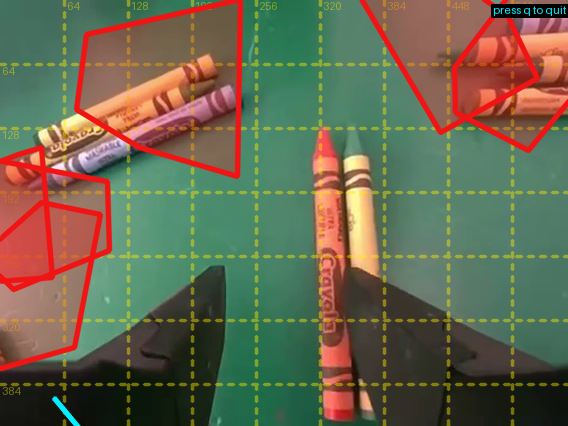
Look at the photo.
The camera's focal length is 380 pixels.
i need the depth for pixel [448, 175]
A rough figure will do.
It's 131 millimeters away.
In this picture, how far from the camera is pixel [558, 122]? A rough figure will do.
132 millimeters.
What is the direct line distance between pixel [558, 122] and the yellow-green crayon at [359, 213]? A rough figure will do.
72 millimeters or so.
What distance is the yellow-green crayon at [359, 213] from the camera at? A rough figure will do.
Its depth is about 123 millimeters.
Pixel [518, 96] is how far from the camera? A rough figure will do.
Approximately 129 millimeters.
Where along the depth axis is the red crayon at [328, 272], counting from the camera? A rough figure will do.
119 millimeters or so.
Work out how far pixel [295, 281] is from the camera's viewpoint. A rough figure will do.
I'd estimate 125 millimeters.
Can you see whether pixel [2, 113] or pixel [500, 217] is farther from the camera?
It's pixel [2, 113].
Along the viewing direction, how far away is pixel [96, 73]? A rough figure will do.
Roughly 162 millimeters from the viewpoint.
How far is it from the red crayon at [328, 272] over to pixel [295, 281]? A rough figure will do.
The distance is about 13 millimeters.
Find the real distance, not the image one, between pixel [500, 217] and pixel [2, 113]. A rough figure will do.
They're about 203 millimeters apart.
